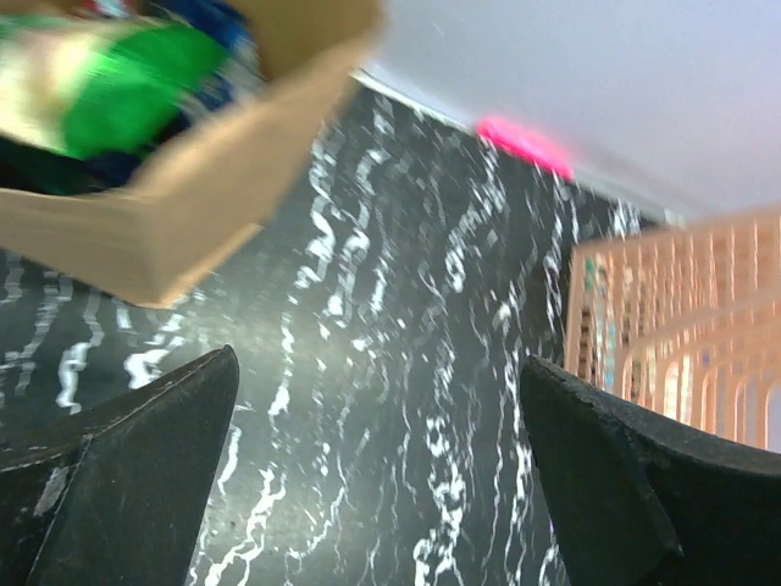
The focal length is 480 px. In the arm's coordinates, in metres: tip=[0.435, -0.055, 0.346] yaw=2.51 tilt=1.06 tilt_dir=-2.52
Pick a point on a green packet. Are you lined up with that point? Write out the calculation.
Green packet: at (116, 55)
Spot straight below the gripper: (207, 350)
Offset right in the picture ≈ -0.081 m
Offset up in the picture ≈ 0.143 m
Picture right, in the arm's axes = (cos(yaw), sin(yaw)) = (cos(2.51), sin(2.51)) = (-0.807, 0.590)
Picture up, in the arm's axes = (-sin(yaw), cos(yaw)) = (-0.590, -0.807)
Move = offset right · picture right + offset up · picture up = -0.081 · (-0.807, 0.590) + 0.143 · (-0.590, -0.807) = (-0.019, -0.163) m
Goal = tip + move = (0.435, -0.055) + (-0.019, -0.163) = (0.416, -0.218) m
Length of the move = √((-0.019)² + (-0.163)²) = 0.164 m
Lined up (within 0.02 m)? 0.164 ≥ 0.02, so no
